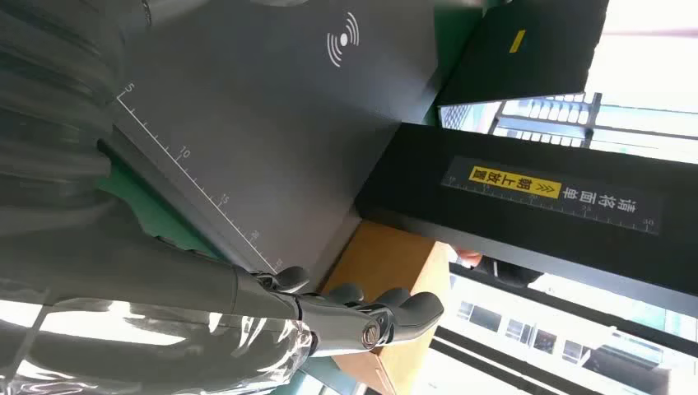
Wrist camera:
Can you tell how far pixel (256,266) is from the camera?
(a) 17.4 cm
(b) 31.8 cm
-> (b)
